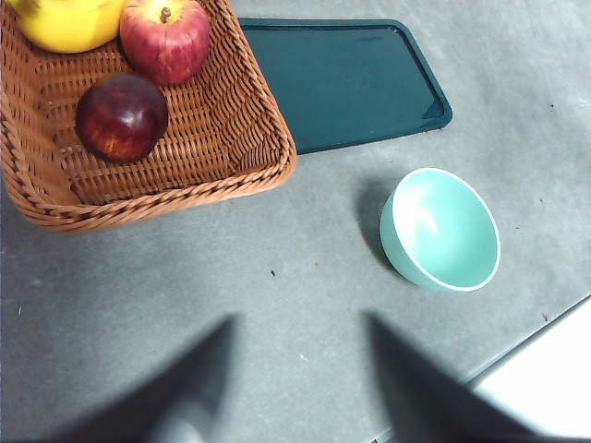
**If a scanner read this picture from top to bottom, which of the plum or the apple would get scanned last?**
The plum

**Which way does the basket seen at column 186, row 166 travel if it's shoved inward, toward the photo's middle, right or left?**
Right

**Going by the picture, should the plum be shifted right or left to make it less off-centre?**
Right

**For the apple to come late in a sideways sweep across the picture, which side should the sweep start on, left or right?**
Right

**Which direction, left or right, would a camera pan that heads toward the apple?**
Left

